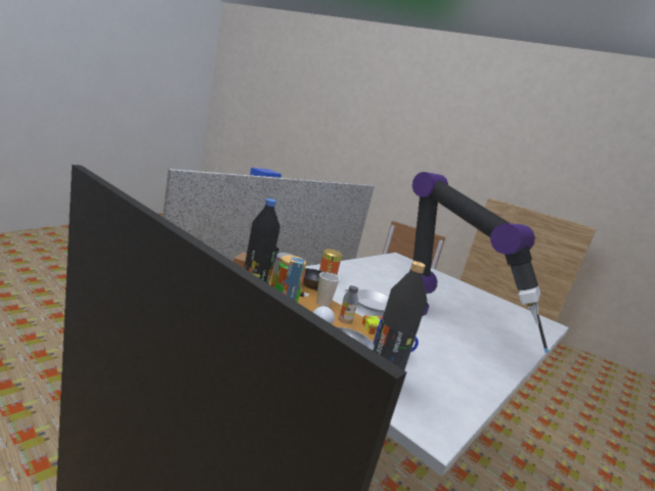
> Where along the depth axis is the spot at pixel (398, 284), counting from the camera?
92.4 cm from the camera.
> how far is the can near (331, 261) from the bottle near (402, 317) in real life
Straight line: 64.3 cm.
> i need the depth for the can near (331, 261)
It's about 152.3 cm away.
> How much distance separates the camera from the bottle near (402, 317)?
Looks like 90.8 cm.
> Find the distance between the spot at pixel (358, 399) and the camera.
41.3 cm from the camera.
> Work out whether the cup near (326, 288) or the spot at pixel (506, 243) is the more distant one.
The cup near (326, 288) is the more distant one.
